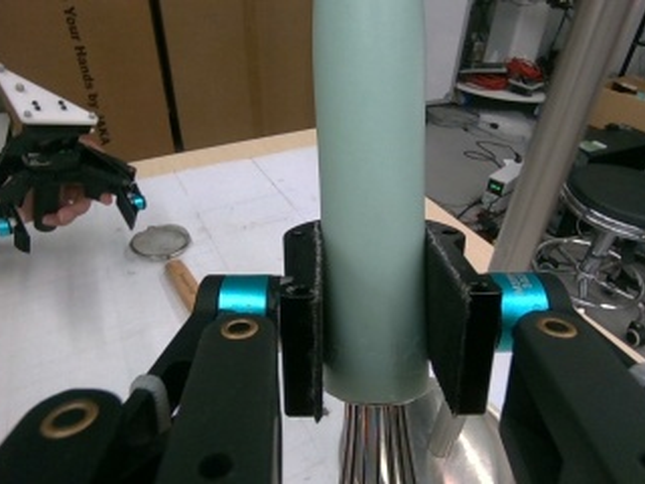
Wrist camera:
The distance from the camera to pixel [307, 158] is 0.76 m.
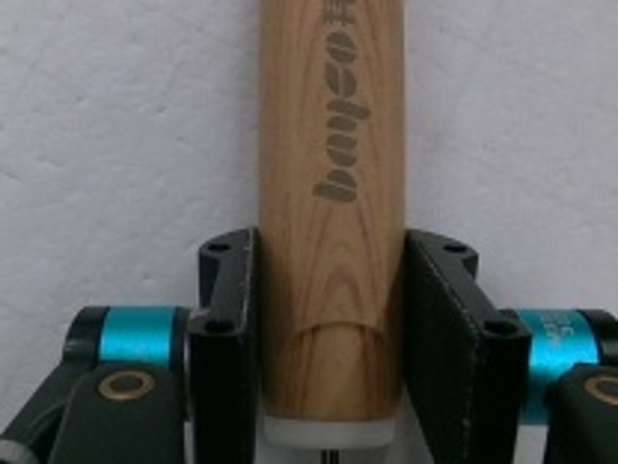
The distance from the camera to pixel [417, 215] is 0.11 m.
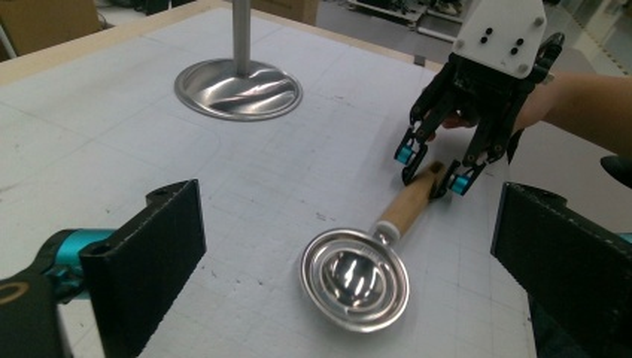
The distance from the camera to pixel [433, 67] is 0.57 m.
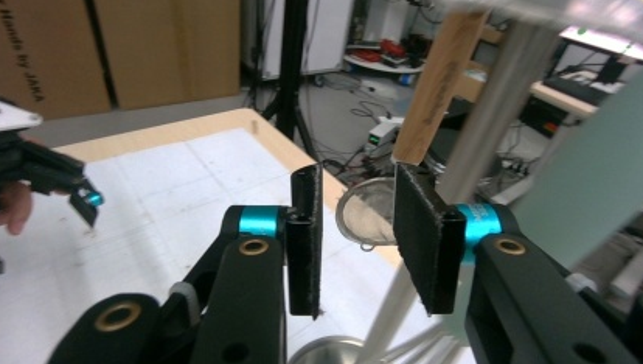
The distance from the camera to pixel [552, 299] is 0.05 m.
